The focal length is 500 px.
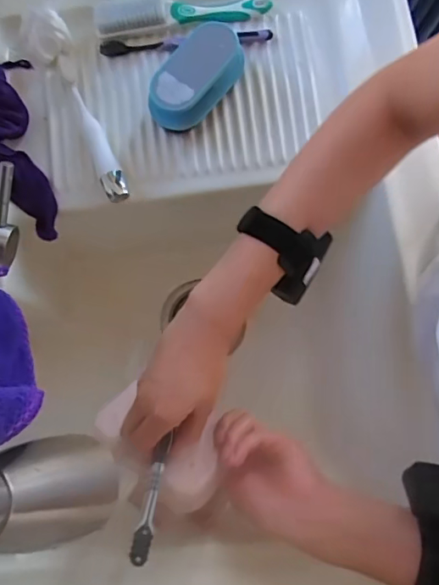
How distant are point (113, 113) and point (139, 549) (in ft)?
1.34

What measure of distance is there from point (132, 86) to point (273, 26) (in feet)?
0.55

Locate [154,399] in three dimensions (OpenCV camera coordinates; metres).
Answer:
(-0.053, 0.076, 0.386)

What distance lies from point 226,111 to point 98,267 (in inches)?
11.42

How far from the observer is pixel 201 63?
1.463 feet

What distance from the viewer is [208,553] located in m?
0.45

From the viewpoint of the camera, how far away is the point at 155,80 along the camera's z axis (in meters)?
0.45

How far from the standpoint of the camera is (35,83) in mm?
516

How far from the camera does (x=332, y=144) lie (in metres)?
0.36

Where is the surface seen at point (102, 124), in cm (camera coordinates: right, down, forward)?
(-12.9, -18.6, 51.2)

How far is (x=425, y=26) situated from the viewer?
1.05 metres

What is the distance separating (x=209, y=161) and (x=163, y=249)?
214 mm

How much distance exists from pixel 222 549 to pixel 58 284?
39.3 cm

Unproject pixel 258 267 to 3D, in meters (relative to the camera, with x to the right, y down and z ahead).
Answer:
(0.028, -0.024, 0.387)

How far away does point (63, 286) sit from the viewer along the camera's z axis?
675mm

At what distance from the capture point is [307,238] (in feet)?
1.27

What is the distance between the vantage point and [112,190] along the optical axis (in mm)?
477
